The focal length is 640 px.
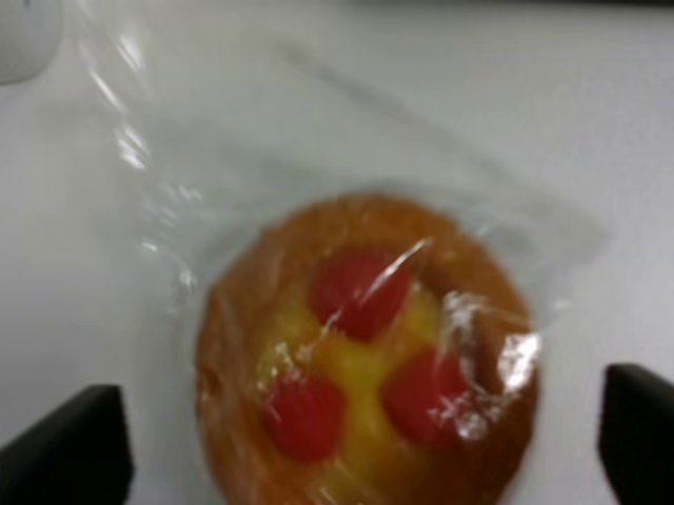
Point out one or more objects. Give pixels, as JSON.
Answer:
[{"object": "round golden-brown pastry", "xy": [363, 359]}]

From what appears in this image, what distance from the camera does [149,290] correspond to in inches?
5.80

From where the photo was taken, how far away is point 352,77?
155mm

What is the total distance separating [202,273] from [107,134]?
0.040 meters

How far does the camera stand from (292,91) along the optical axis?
0.512 feet

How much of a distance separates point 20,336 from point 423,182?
0.320ft

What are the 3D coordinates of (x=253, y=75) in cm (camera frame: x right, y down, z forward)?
(-2.0, -4.2, 15.7)

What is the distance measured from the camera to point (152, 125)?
0.154 m

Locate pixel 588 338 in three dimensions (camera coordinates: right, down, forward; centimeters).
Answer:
(5.5, 2.0, 14.1)

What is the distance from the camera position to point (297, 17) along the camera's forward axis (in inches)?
6.16

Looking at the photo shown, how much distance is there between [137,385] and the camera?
5.62 inches

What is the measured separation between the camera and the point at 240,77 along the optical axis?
0.157 m

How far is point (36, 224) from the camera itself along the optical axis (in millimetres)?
149

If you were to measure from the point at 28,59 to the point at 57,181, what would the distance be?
0.099 feet
